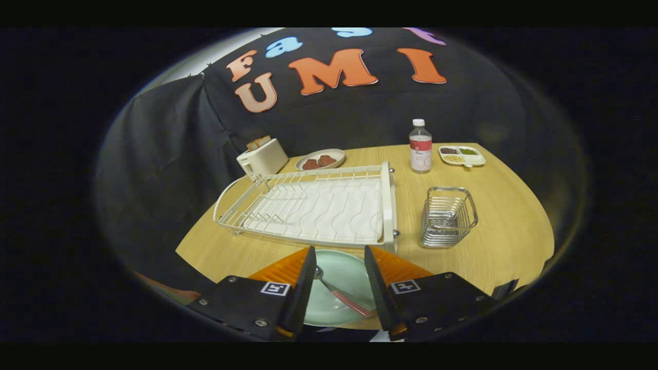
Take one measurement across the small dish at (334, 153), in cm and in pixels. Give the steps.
True size ~ 19.9 cm
Edges: (296, 162), (345, 156)
Size in the image = sqrt((345 - 296)**2 + (162 - 156)**2) = 49 px
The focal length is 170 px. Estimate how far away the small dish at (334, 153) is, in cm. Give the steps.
Distance = focal length * true size / size in the image = 170 * 19.9 / 49 = 69.0 cm
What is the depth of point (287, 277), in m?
0.090
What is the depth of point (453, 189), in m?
0.253
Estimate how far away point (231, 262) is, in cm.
32.8
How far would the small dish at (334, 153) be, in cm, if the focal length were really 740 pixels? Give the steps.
Distance = focal length * true size / size in the image = 740 * 19.9 / 49 = 300.5 cm
